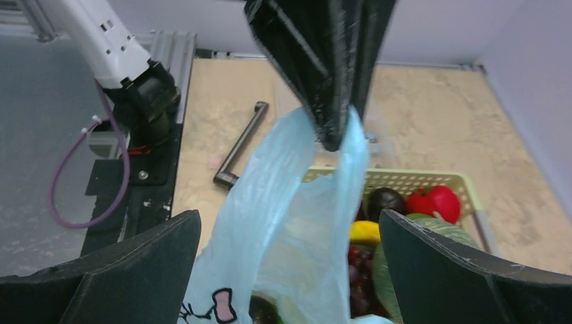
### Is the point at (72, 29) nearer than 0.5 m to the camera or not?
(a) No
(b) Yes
b

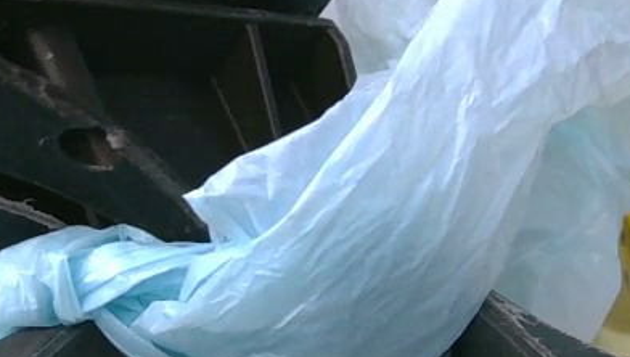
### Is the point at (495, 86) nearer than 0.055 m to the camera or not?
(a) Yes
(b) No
b

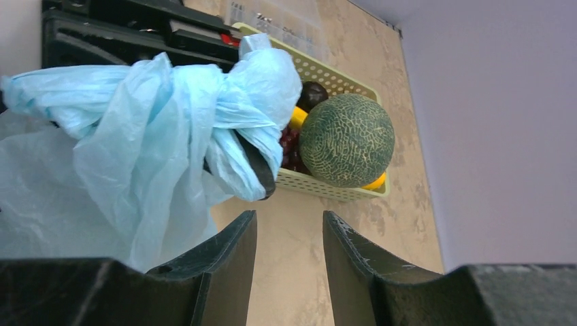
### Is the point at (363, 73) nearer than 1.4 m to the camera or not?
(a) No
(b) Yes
b

